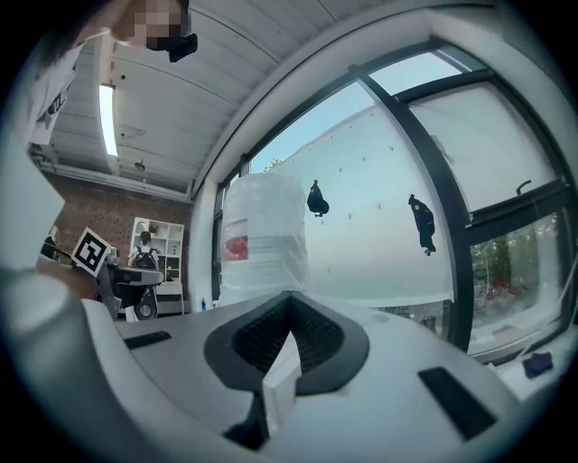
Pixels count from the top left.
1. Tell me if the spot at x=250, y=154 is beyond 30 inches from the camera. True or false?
true
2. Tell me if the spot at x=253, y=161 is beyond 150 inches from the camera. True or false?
false
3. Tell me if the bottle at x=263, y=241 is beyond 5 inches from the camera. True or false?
true
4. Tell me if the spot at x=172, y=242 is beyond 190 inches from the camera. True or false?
false
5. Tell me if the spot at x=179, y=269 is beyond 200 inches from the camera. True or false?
false
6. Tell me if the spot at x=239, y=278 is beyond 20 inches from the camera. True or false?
false
